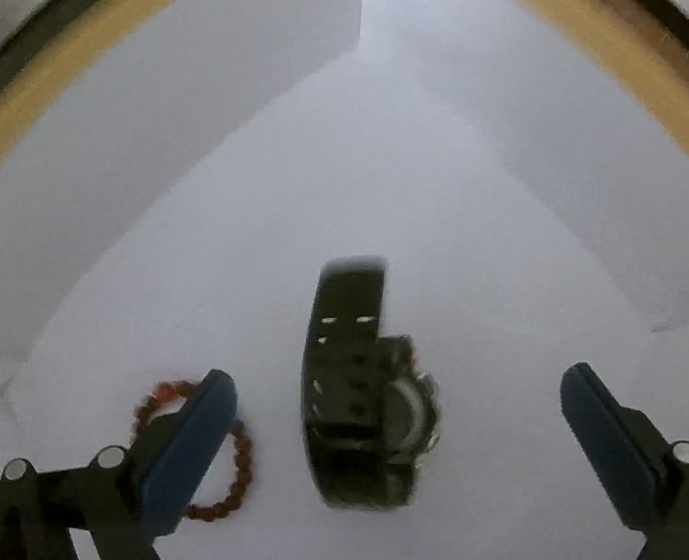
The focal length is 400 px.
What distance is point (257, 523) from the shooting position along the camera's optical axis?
0.522 feet

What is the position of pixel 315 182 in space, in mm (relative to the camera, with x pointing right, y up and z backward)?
(-15, 47, -186)

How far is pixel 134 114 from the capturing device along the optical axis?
4.99 inches

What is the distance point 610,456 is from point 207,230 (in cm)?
18.1

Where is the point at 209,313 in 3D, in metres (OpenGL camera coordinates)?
(-0.063, -0.016, -0.176)

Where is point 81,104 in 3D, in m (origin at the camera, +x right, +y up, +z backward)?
(-0.092, 0.056, -0.102)

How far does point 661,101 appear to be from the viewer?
0.086 m

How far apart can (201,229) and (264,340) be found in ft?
0.201

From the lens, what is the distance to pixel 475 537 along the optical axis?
156mm

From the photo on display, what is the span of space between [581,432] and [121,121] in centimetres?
18.0

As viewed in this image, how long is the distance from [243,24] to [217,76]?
0.081 feet

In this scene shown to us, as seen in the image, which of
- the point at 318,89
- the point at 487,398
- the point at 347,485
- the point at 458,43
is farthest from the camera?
the point at 318,89

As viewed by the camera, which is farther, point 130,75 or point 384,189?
point 384,189

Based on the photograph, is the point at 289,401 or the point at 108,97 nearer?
the point at 108,97

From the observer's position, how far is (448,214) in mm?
183

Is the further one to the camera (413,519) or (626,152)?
(413,519)

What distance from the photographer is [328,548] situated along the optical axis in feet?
0.514

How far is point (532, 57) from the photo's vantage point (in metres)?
0.118

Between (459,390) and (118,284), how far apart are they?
6.80 inches

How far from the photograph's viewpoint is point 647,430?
6.2cm

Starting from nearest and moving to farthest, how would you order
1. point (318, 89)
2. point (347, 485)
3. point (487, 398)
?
point (347, 485)
point (487, 398)
point (318, 89)

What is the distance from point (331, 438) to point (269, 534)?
4.00 inches

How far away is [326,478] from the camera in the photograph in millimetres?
107
